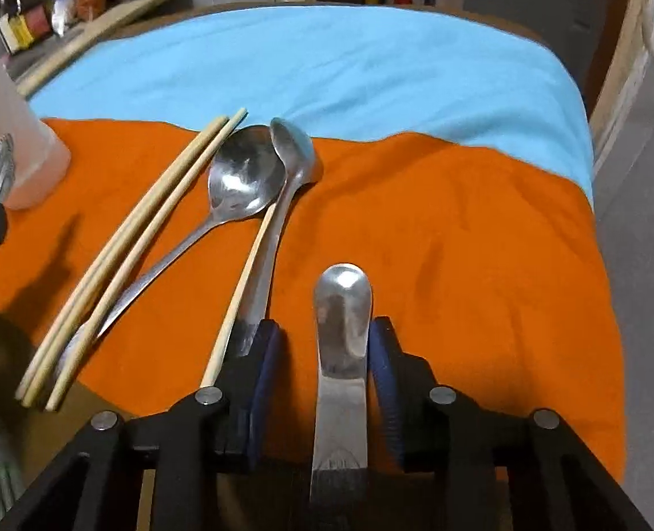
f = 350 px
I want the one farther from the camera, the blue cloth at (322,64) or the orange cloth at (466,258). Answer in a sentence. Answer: Comparing how far the blue cloth at (322,64) and the orange cloth at (466,258) are from the camera, the farther is the blue cloth.
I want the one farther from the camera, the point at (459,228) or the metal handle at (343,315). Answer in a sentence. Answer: Comparing how far the point at (459,228) and the metal handle at (343,315) are from the camera, the farther is the point at (459,228).
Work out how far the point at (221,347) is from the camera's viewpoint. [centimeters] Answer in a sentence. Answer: The depth of the point at (221,347) is 11.7cm.
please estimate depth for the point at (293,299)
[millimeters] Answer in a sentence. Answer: In this image, the depth of the point at (293,299) is roughly 129mm.
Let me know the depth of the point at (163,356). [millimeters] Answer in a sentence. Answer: The distance between the lens and the point at (163,356) is 116mm.
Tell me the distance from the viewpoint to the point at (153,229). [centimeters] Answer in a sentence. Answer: Measured from the camera, the point at (153,229) is 14.9cm away.
